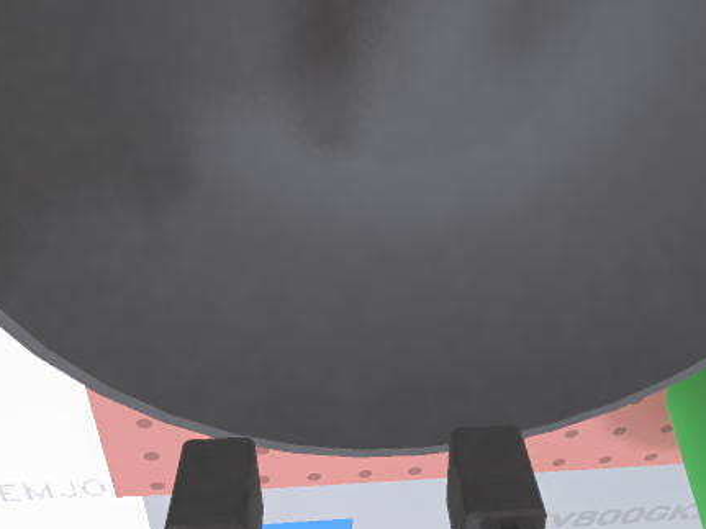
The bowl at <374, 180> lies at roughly 16.5 cm from the camera.
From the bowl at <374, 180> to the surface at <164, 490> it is 14.1 cm.
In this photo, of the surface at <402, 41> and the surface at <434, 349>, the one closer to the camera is the surface at <402, 41>.
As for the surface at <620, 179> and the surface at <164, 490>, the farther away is the surface at <164, 490>.
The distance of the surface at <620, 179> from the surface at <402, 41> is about 5.5 cm.
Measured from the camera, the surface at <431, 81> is 15.0 cm away.
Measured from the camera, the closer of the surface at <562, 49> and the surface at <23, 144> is the surface at <23, 144>.
